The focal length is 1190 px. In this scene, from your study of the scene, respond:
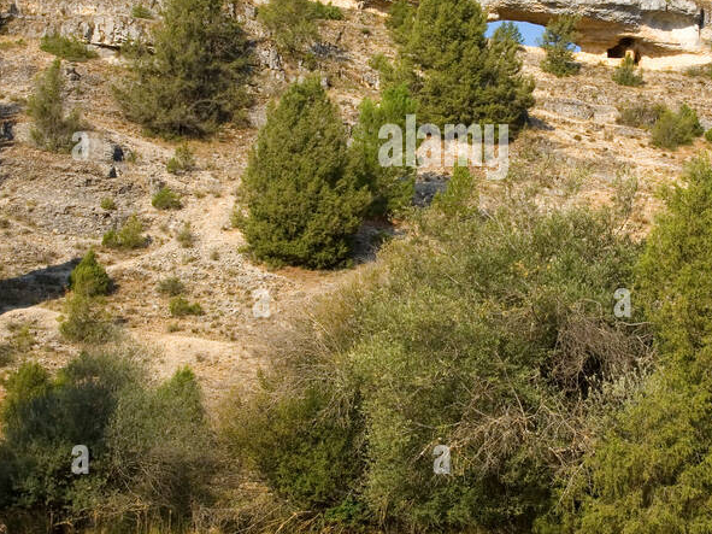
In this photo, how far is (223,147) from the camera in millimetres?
47958

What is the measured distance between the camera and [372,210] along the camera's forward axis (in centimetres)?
4212

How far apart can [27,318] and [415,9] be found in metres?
31.3

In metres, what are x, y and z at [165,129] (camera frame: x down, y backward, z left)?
(-5.51, -47.87, 7.57)

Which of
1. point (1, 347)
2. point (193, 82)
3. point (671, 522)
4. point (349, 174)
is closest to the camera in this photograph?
point (671, 522)

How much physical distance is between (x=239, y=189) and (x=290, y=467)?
19666 mm

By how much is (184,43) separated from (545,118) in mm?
16430

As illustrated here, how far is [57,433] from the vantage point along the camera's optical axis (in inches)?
983

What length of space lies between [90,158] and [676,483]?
33.2 metres

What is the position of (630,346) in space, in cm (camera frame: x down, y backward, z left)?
(114, -1679, -392)

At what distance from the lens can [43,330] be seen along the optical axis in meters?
34.0

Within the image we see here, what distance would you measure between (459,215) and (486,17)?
35537mm

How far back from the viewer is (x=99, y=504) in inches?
983

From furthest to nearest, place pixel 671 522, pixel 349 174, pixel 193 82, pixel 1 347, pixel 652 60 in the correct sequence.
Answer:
pixel 652 60 > pixel 193 82 > pixel 349 174 > pixel 1 347 > pixel 671 522

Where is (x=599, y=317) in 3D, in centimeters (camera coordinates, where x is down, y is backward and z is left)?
(72, -1665, -344)

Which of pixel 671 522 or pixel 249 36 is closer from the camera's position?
pixel 671 522

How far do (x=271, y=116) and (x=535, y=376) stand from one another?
2681 centimetres

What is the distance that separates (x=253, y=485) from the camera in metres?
25.6

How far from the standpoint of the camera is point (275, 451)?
81.9 ft

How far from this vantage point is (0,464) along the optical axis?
2505 centimetres

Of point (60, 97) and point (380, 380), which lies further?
point (60, 97)

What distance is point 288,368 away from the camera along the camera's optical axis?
2548cm

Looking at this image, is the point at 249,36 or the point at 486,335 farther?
the point at 249,36
